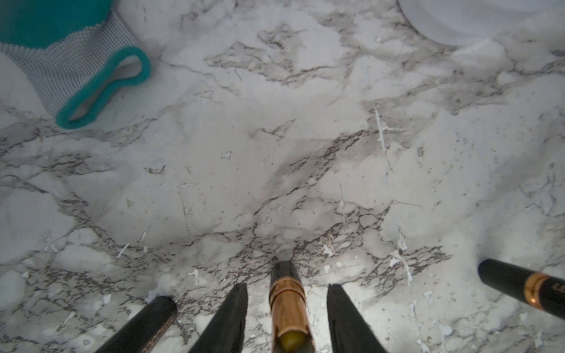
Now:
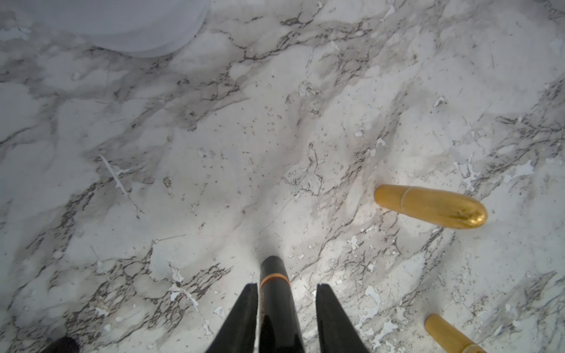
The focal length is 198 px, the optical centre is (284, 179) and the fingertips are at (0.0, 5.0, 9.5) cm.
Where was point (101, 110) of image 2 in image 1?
[388, 72]
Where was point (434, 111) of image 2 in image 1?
out of view
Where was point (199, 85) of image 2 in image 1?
[470, 79]
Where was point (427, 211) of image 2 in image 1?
out of view
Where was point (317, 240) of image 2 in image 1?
[537, 260]
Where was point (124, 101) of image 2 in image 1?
[408, 72]
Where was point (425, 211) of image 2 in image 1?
out of view
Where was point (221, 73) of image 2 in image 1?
[491, 75]
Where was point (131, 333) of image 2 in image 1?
[345, 283]
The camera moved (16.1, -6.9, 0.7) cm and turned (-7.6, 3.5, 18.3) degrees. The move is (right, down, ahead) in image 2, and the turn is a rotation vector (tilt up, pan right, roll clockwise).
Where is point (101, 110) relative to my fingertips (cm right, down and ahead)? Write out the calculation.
Same point in image 1: (388, 72)
Lens distortion: small
Corrected for the turn = (388, 72) rotated by (7.6, -3.5, -18.3) degrees = (337, 11)
Disparity in x = 337 - 101 = 236 px
Pixels from centre = 337 - 284 = 53 px
Depth = (focal length * move right - pixels from centre * move ahead) / disparity = (198 * 16.1 - 53 * 0.7) / 236 = (3187.8 - 37.1) / 236 = 3150.7 / 236 = 13.4 cm
Right of the camera: about -12.4 cm
Down from the camera: about -4.4 cm
Offset = (right, down, depth) - fingertips = (-12.4, -4.4, 13.4) - (0.0, 5.0, 9.5) = (-12.4, -9.4, 3.9) cm
Between the fingers? no
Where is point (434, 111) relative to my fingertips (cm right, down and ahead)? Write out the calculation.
Same point in image 1: out of view, so can't triangulate
Depth by eye: about 16.4 cm
Right of the camera: about 12.4 cm
Down from the camera: about -5.3 cm
Offset = (right, down, depth) - fingertips = (12.4, -5.3, 16.4) - (0.0, 5.0, 9.5) = (12.4, -10.3, 6.9) cm
Between the fingers? no
